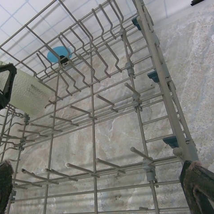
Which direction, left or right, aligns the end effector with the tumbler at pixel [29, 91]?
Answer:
Left.
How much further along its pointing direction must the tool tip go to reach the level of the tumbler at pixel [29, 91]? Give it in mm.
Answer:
Roughly 252 mm.
